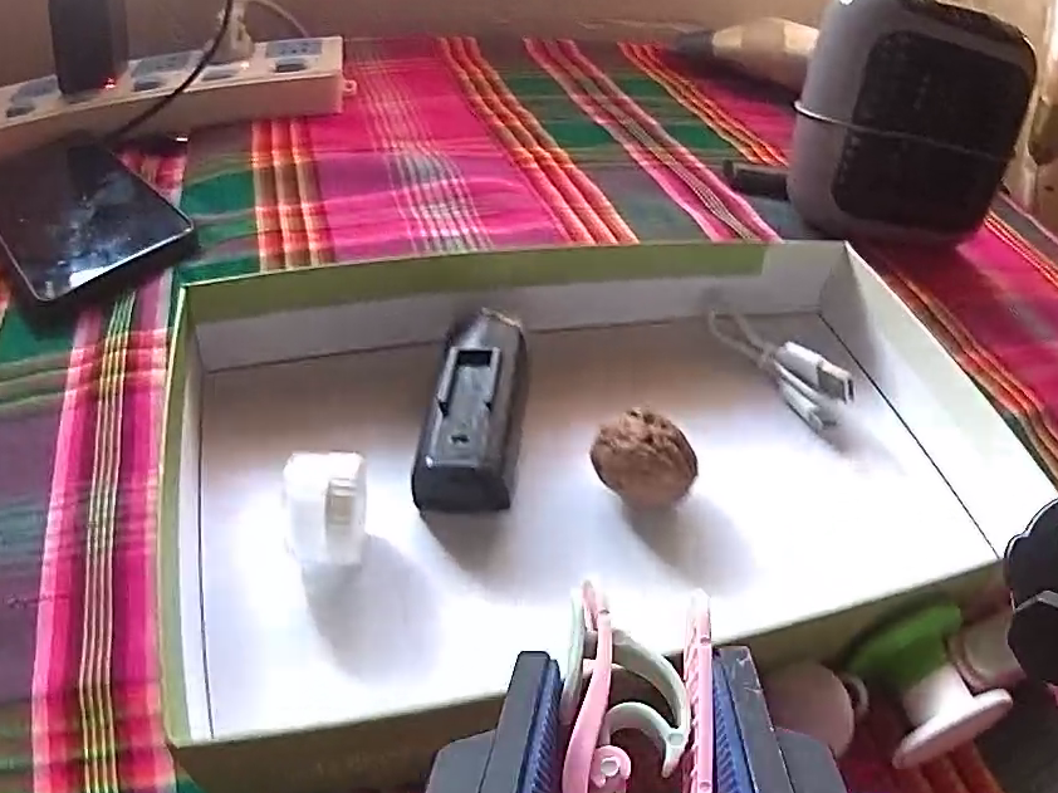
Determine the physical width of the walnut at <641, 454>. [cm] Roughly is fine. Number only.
3
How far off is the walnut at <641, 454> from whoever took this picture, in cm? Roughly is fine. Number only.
21
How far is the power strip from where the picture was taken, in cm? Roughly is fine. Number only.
35
